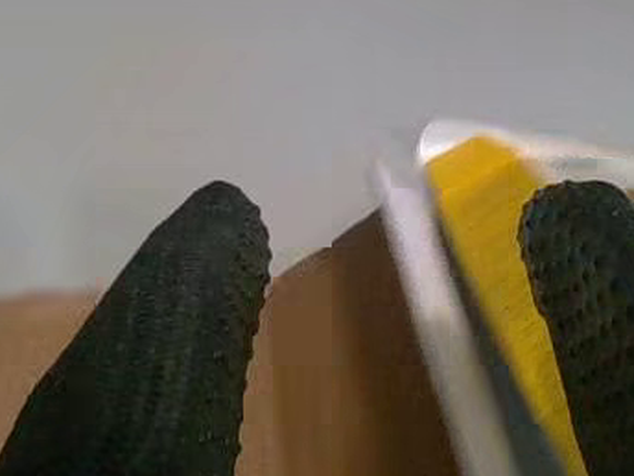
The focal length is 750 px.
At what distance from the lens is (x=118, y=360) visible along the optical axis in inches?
2.64

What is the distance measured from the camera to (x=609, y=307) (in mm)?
77

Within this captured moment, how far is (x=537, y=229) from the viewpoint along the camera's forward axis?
0.098 metres

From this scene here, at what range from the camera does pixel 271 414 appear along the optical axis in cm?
16.6

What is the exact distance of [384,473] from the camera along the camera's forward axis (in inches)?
6.20

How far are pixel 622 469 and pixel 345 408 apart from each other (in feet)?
0.319

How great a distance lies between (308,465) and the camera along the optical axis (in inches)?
6.19

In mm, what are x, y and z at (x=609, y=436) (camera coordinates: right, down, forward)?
(29, 20, 77)

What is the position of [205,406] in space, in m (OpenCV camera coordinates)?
(-0.010, 0.015, 0.069)

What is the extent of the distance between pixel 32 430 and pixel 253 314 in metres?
0.035

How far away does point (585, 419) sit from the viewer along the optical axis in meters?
0.082

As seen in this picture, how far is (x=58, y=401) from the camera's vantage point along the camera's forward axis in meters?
0.066

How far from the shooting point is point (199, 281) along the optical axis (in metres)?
0.077

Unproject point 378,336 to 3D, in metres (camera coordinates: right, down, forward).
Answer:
(0.015, 0.023, 0.180)
